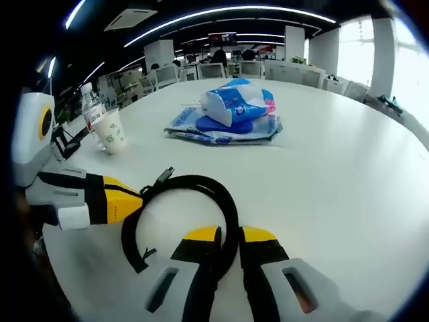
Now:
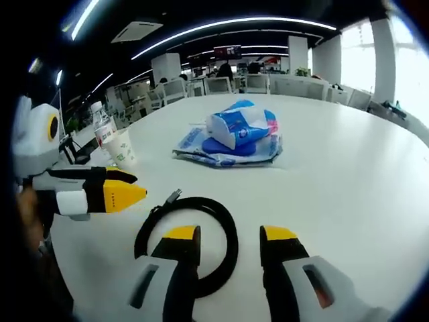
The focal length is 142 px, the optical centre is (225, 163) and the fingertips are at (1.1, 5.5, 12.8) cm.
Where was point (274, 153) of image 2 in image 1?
[273, 130]
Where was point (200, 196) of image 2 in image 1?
[195, 174]
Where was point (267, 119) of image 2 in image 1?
[264, 97]
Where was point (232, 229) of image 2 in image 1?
[231, 211]
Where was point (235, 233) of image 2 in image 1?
[236, 216]
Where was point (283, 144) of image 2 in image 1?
[282, 123]
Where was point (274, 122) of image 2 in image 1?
[271, 102]
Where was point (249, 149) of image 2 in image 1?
[246, 127]
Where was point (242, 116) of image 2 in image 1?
[239, 93]
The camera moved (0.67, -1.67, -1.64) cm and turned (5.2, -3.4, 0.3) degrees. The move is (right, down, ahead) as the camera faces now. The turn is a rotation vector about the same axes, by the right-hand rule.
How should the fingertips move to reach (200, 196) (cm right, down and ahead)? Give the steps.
Same point in image 1: (195, 174)
Lens distortion: small
Corrected for the turn = (195, 174) rotated by (-5.2, 3.4, -0.3) degrees = (204, 187)
Shift in y = 187 - 196 = -9 px, too small to triangulate
Depth ≈ 20.6 cm
Right of the camera = (x - centre x) * depth / focal length = (200 - 225) * 20.6 / 142 = -3.6 cm
Down from the camera = (y - centre y) * depth / focal length = (196 - 163) * 20.6 / 142 = 4.8 cm
From the fingertips = (right, down, depth) - fingertips = (-3.6, 4.8, 20.6) - (1.1, 5.5, 12.8) = (-4.7, -0.7, 7.8) cm
Would the fingertips close on that exact spot? no
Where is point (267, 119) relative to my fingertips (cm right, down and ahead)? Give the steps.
Same point in image 1: (264, 97)
Lens distortion: small
Corrected for the turn = (264, 97) rotated by (-5.2, 3.4, -0.3) degrees = (271, 111)
Shift in y = 111 - 119 = -8 px, too small to triangulate
Depth ≈ 29.1 cm
Right of the camera ≈ 9.1 cm
Down from the camera ≈ -9.8 cm
From the fingertips = (right, down, depth) - fingertips = (9.1, -9.8, 29.1) - (1.1, 5.5, 12.8) = (8.0, -15.3, 16.3) cm
Would the fingertips close on that exact spot? no
